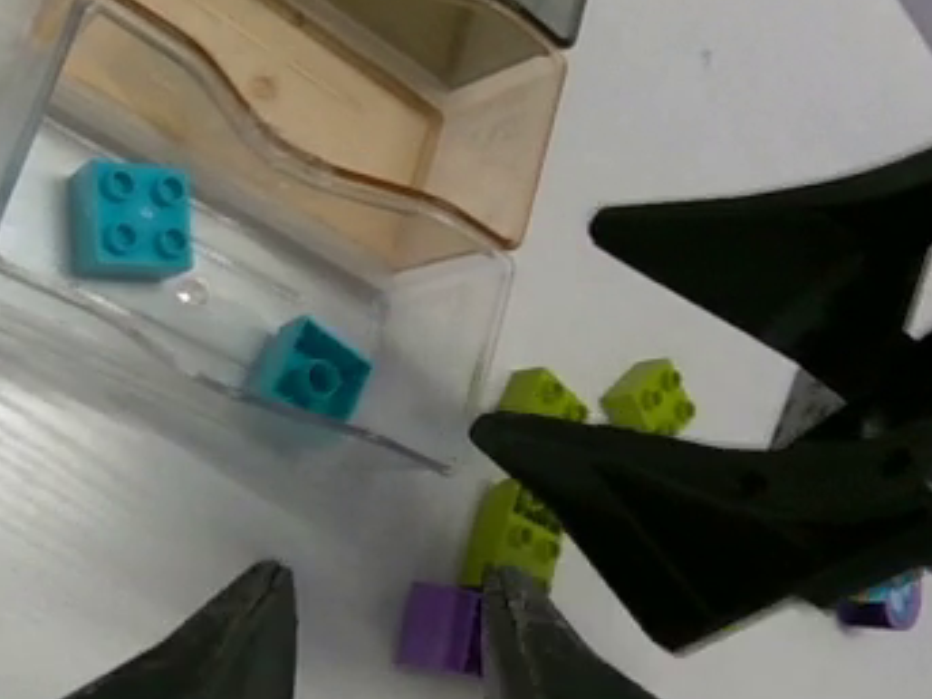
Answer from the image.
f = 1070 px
In this view, are the fingertips located to the right of the teal-blue lego located at <129, 205>? Write 1 for yes and 0 for no.
1
Seen from the wrist camera, is moving the purple lego located at <430, 640> toward the teal-blue lego located at <129, 205> a move to the right or to the left?
left
Suppose the purple lego located at <430, 640> doesn't move. Would the teal-blue lego located at <129, 205> have to travel farther from the camera or closer to the camera to reach it?
closer
Direction in the image for moving the teal-blue lego located at <129, 205> to the purple lego located at <430, 640>? Answer up or down.
down
